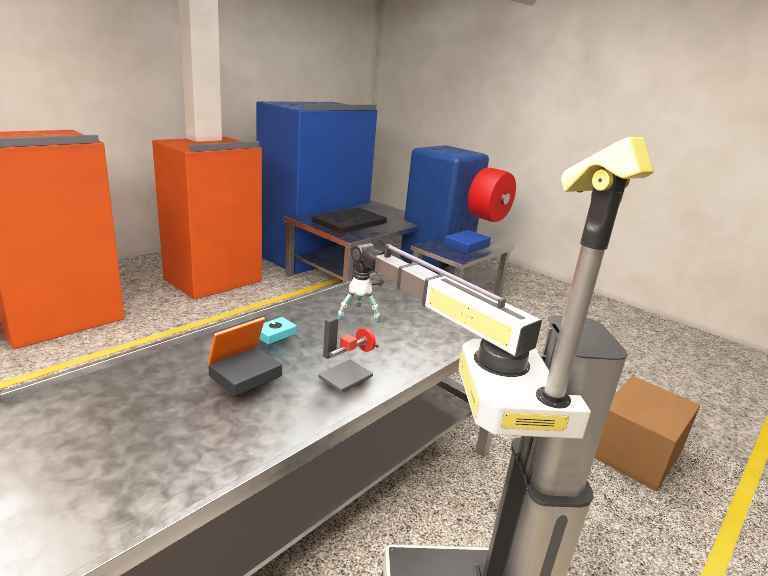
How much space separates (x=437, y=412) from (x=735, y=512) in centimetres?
167.3

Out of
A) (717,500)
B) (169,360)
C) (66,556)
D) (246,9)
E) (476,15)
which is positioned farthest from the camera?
(476,15)

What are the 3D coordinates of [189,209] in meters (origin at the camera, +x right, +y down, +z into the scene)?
(-1.543, -0.623, 4.208)

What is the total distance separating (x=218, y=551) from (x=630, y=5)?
17.122 feet

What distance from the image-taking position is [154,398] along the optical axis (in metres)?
1.941

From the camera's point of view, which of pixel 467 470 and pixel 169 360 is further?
pixel 467 470

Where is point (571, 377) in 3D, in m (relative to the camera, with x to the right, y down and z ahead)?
(0.510, 0.244, 1.444)

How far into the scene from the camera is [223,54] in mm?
5255

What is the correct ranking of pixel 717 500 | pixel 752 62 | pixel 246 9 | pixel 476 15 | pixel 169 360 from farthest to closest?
pixel 476 15, pixel 246 9, pixel 752 62, pixel 717 500, pixel 169 360

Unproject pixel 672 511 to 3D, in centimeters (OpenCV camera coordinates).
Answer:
(152.8, 118.3, 280.9)

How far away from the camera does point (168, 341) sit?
2256mm

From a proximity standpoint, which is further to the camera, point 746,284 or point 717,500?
point 746,284

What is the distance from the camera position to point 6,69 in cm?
403.7

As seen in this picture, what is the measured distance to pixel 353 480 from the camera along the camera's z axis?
2.380 meters

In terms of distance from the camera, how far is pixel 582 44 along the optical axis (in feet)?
16.513

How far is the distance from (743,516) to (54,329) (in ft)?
14.555

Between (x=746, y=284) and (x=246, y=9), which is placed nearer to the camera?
(x=746, y=284)

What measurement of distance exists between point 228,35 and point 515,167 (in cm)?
324.5

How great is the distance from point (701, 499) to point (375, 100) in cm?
569.8

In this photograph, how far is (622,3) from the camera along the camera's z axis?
4.724 m

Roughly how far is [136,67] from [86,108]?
575mm

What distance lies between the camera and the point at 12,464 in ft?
5.227

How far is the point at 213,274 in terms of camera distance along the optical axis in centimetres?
457.9
